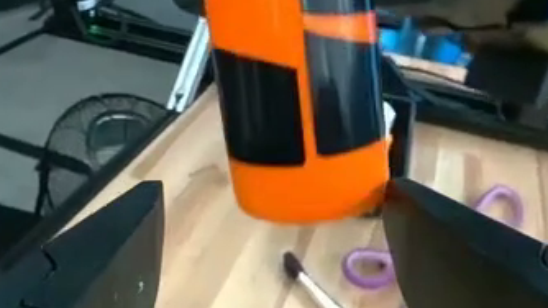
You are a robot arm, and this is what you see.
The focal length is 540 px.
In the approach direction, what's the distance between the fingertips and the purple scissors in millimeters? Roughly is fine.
Approx. 250mm.
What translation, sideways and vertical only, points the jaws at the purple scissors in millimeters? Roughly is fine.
Right: 86mm; down: 190mm.
